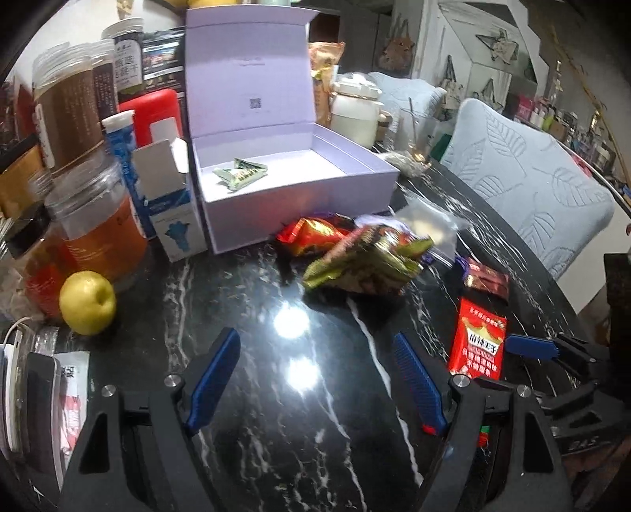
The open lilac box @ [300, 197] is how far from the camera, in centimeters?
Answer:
Estimated at 22.8 cm.
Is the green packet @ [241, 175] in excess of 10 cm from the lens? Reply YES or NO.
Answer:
YES
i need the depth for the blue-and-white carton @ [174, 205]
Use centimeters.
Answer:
Around 17.4 cm.
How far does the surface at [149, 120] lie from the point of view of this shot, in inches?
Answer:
I'd say 7.4 in.
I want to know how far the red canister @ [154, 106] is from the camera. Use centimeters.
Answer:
18.5 cm from the camera.
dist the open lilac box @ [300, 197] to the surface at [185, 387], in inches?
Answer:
They're about 7.7 in apart.
